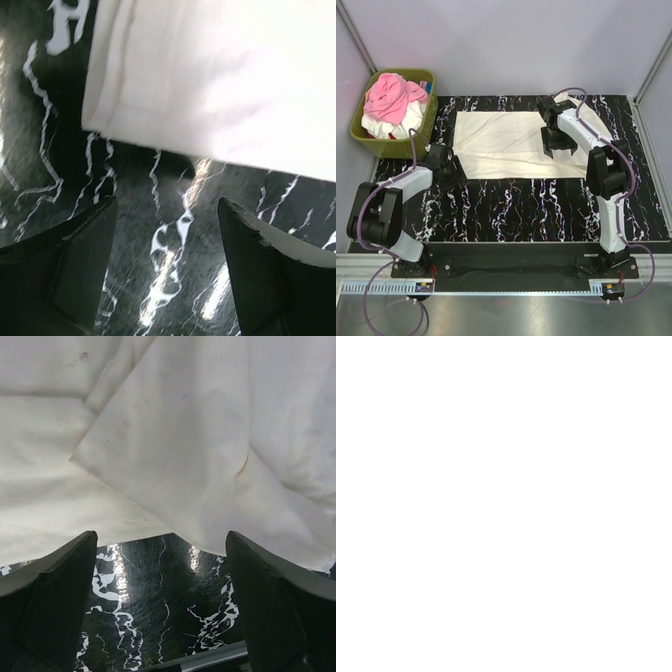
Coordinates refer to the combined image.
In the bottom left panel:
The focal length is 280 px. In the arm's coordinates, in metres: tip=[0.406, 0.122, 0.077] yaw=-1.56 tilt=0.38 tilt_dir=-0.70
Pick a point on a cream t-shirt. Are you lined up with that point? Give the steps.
Cream t-shirt: pixel (182, 433)
Going straight down, the gripper lands at: (144, 497)
Gap right in the picture ≈ 0.030 m
Gap up in the picture ≈ 0.033 m
Picture right, in the arm's axes = (cos(yaw), sin(yaw)) = (cos(-1.56), sin(-1.56)) = (0.011, -1.000)
Picture up, in the arm's axes = (-sin(yaw), cos(yaw)) = (1.000, 0.011)
Move = gap right × picture right + gap up × picture up = 0.030 × (0.011, -1.000) + 0.033 × (1.000, 0.011) = (0.033, -0.030) m
New position = tip + move = (0.406, 0.122) + (0.033, -0.030) = (0.439, 0.092) m
Distance to move = √(0.033² + (-0.030)²) = 0.045 m
Lined up (within 0.02 m)? 0.045 ≥ 0.02, so no
